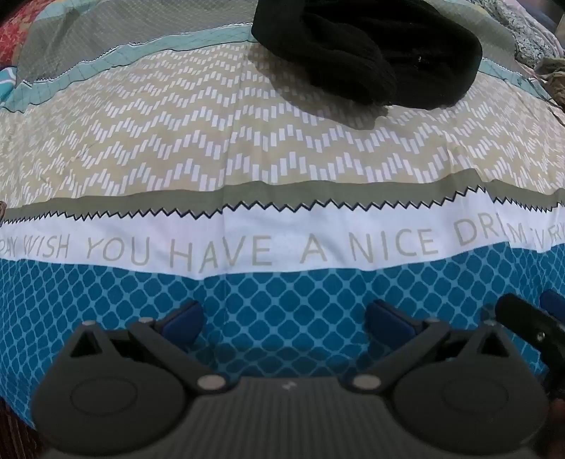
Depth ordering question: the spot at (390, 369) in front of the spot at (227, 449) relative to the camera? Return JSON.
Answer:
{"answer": false}
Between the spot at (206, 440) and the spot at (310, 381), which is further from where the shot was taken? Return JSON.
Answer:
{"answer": "spot at (310, 381)"}
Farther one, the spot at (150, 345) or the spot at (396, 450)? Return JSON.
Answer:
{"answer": "spot at (150, 345)"}
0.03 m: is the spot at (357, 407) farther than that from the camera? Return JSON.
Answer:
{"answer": true}
